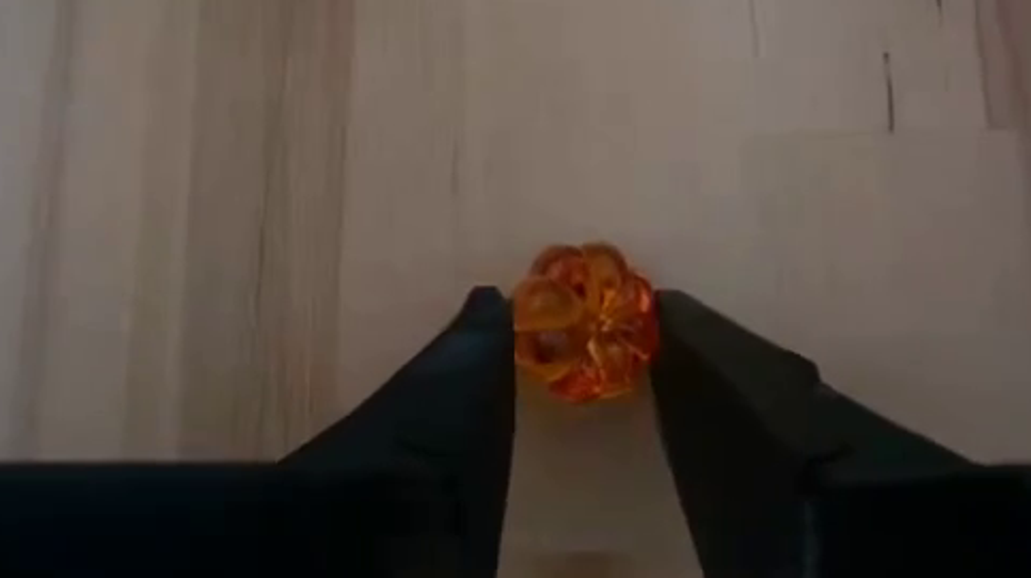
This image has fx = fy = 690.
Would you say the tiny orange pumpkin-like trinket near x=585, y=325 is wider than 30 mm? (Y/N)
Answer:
N
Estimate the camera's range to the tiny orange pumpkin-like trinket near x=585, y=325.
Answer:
93 mm
